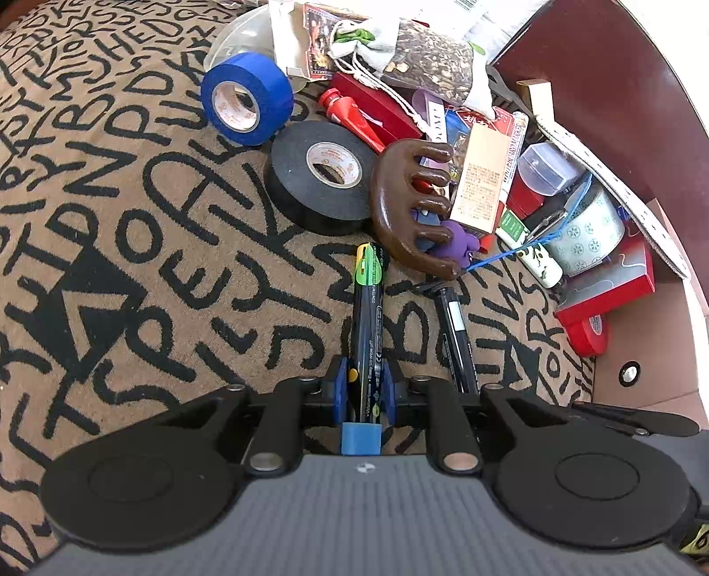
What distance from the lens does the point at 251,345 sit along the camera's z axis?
0.466 feet

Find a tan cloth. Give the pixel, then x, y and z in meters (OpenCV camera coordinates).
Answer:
[133, 222], at (-0.113, -0.035, 0.130)

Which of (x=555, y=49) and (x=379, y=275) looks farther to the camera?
(x=555, y=49)

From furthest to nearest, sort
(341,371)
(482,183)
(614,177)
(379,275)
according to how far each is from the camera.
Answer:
(614,177) > (482,183) > (379,275) > (341,371)

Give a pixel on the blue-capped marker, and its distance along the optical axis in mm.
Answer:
(369, 337), 150 mm

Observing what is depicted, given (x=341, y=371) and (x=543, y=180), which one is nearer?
(x=341, y=371)

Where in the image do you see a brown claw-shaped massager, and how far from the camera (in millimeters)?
[408, 208], 178 millimeters

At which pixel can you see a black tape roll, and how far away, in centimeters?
(326, 177), 18.2 centimeters

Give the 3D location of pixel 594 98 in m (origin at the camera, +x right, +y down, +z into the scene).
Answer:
(0.244, -0.208, 0.242)

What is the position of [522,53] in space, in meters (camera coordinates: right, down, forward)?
(0.161, -0.246, 0.243)

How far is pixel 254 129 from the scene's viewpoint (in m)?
0.162

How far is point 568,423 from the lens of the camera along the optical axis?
66 mm

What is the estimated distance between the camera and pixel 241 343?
0.459 feet

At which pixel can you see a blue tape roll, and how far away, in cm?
(246,100), 15.5 cm

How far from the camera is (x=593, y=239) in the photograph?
0.232 metres

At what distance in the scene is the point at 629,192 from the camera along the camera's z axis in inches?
9.31

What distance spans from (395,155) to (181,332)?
14.5cm

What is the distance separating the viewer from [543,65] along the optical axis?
24.3cm

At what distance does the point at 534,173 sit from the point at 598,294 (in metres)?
0.113

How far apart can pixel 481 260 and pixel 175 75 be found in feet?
0.865

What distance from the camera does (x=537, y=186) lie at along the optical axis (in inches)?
8.92

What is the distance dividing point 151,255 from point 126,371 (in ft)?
0.178
